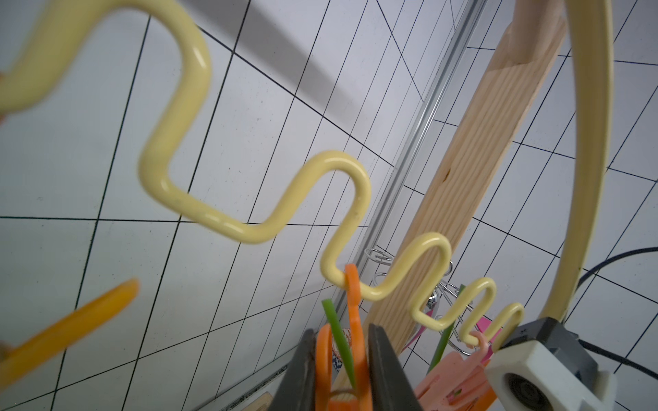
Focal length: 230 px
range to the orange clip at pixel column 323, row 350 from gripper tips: 15 mm.
